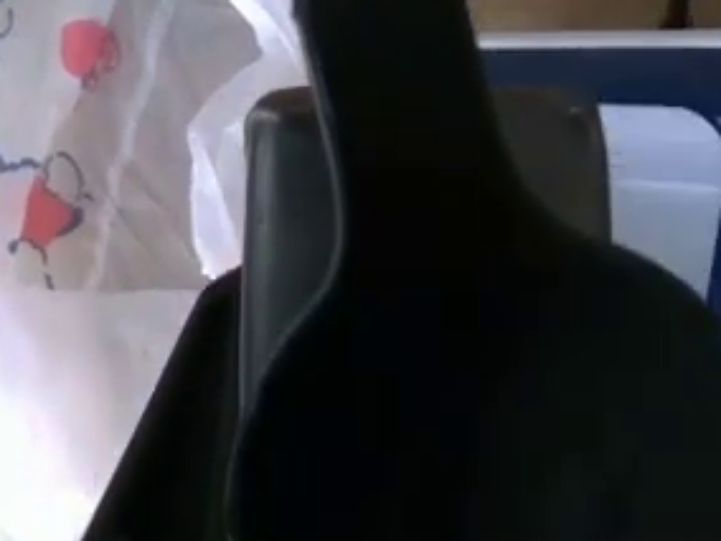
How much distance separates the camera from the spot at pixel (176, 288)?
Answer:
360 mm
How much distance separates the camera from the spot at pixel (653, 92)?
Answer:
193 mm
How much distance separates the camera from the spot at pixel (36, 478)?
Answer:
320 mm
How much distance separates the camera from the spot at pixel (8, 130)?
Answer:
360 mm
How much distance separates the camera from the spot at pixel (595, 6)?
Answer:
244 mm
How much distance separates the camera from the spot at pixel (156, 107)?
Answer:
363 mm
